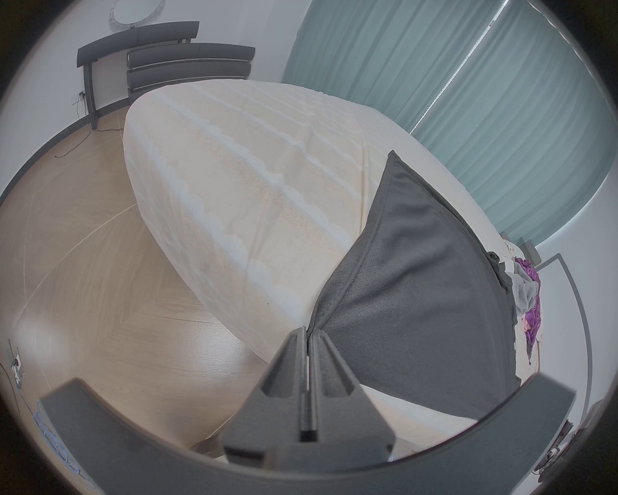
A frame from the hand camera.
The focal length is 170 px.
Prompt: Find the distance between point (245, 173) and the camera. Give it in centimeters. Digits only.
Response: 14.9

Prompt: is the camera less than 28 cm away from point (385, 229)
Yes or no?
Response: Yes

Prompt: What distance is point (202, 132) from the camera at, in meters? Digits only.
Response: 0.158

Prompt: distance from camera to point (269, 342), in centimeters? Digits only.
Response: 13.9

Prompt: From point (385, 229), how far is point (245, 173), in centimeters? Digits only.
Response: 15.8

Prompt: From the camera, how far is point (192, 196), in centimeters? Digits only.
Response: 12.9

